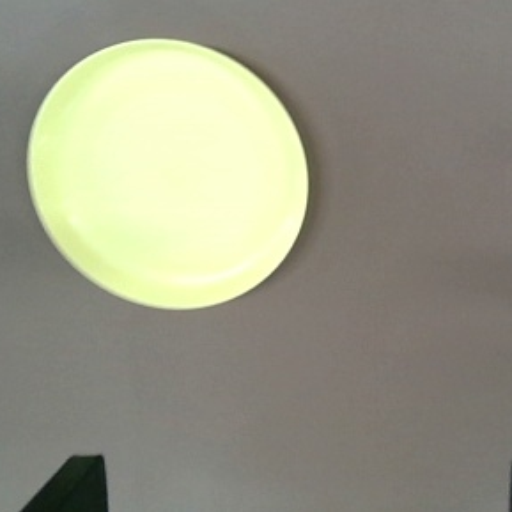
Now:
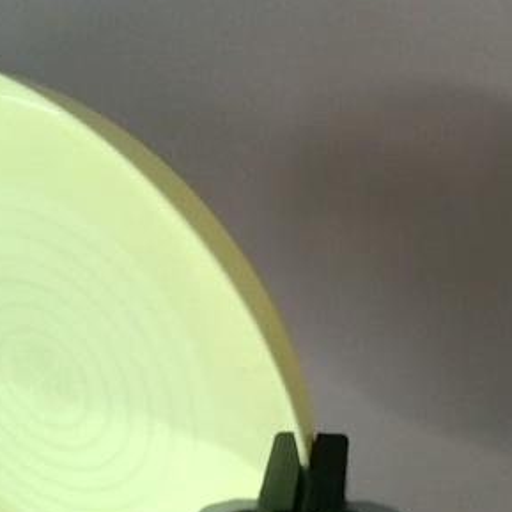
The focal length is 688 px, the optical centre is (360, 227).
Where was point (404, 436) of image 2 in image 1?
[251, 356]
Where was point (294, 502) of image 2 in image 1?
on the gripper
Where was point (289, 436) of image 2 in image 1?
on the gripper
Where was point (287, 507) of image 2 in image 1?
on the gripper
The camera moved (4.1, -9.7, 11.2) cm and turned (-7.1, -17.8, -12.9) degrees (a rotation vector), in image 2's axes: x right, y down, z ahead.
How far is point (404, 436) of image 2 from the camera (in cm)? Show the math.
In image 1: (251, 356)
Lens distortion: small
Corrected for the turn = (251, 356) rotated by (7.1, 17.8, 12.9) degrees = (449, 266)
Disparity in y = 266 - 436 = -170 px
Pixels from centre = 266 - 227 = 39 px
Depth = (focal length * move down - pixels from centre * move ahead) / disparity = (688 * (-9.7) - 39 * 11.2) / (-170) = (-6673.6 - 436.8) / (-170) = -7110.4 / (-170) = 41.8 cm
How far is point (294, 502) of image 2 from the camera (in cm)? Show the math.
In image 1: it moves with the camera, so can't triangulate
Depth ~ 12.9 cm
